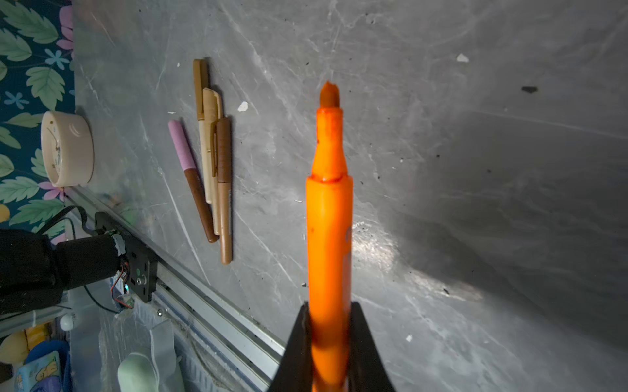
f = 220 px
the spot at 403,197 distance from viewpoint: 5.6in
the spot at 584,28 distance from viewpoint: 3.9in
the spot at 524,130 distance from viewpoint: 4.4in
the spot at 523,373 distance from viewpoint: 4.7in
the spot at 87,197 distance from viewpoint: 16.9in
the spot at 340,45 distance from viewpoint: 6.1in
